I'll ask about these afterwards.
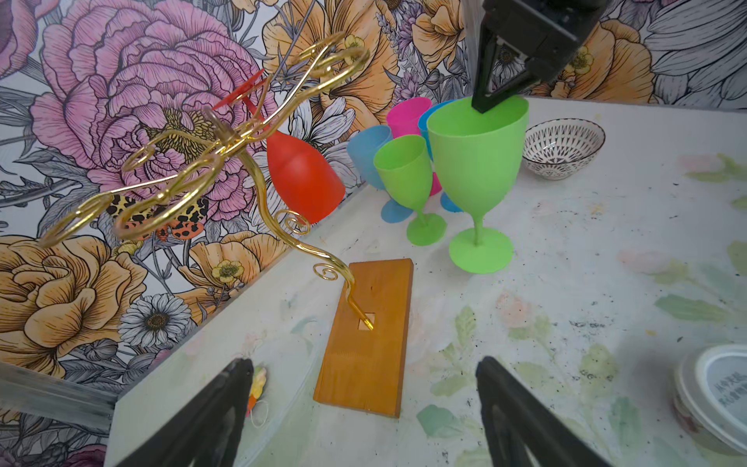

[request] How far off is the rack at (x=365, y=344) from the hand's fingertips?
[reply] Approximately 30.5 cm
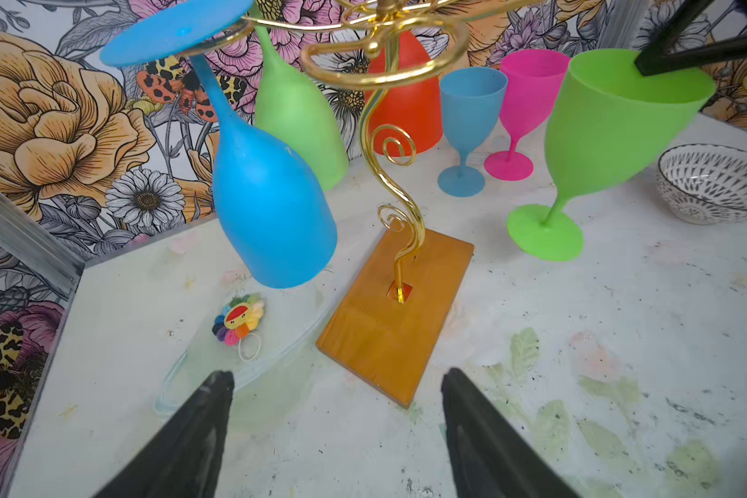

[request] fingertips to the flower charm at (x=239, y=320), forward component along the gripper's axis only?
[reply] Approximately 24.9 cm
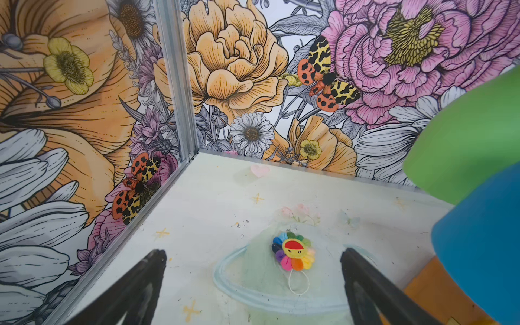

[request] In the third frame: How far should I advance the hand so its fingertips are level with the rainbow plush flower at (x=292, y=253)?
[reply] Approximately 13.6 cm
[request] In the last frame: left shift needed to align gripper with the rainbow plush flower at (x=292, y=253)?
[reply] No
